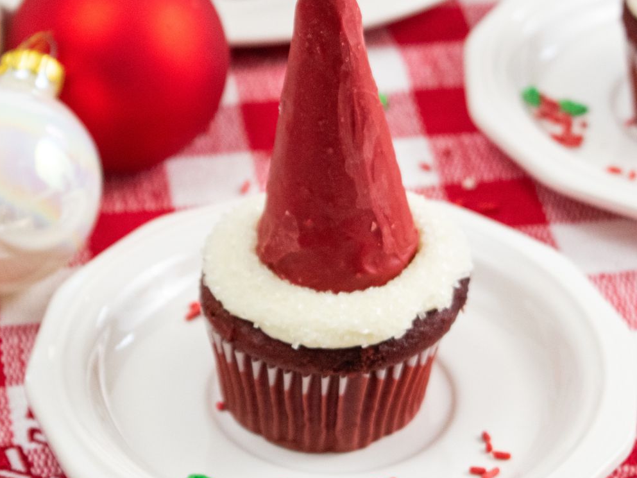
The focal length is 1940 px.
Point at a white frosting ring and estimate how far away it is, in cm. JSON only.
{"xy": [330, 306], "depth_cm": 49.9}
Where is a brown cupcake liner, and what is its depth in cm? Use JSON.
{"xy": [321, 400], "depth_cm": 51.7}
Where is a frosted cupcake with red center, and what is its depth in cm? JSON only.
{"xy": [331, 232], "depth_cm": 49.6}
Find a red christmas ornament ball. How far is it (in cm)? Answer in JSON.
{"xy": [131, 50], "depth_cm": 60.8}
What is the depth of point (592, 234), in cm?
62.0
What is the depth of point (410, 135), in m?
0.666
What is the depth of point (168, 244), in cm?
58.3
